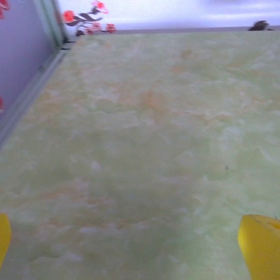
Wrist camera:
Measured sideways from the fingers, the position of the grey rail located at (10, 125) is 6.6 inches left.
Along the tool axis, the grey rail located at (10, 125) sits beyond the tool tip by 9.2 inches.
